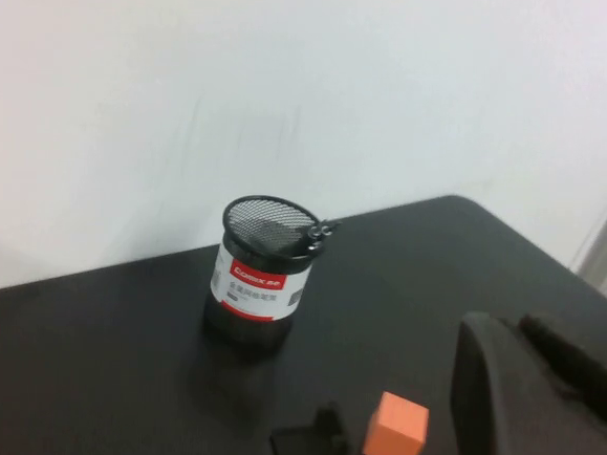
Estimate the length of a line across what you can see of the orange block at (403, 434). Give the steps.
Real size ≈ 4.1 cm
Opposite edges: (371, 421), (424, 443)
Size in the image = sqrt((424 - 371)^2 + (443 - 421)^2) = 57 px
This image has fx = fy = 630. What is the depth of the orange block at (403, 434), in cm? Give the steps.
Distance = focal length * real size / size in the image = 630 * 4.1 / 57 = 45.3 cm
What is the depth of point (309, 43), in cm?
56.6
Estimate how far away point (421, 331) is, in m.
0.603
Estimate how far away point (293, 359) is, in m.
0.536
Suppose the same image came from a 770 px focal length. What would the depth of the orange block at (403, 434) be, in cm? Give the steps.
Distance = focal length * real size / size in the image = 770 * 4.1 / 57 = 55.4 cm
